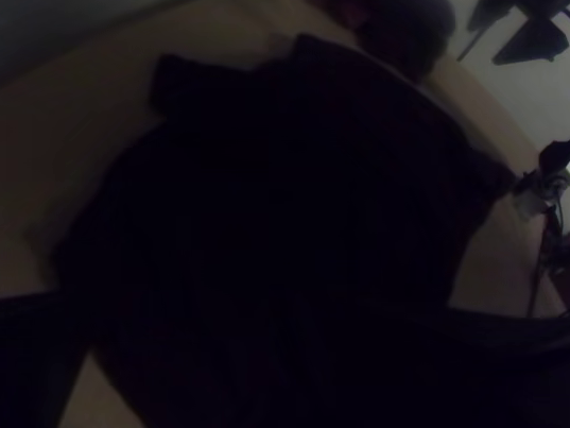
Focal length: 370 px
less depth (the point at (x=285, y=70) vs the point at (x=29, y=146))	the point at (x=29, y=146)
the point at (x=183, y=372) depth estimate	28.5 centimetres
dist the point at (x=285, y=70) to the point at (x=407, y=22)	31.4 centimetres
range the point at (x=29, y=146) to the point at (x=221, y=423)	34.2 centimetres
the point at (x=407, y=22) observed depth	60.9 centimetres
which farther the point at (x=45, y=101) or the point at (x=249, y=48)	the point at (x=249, y=48)
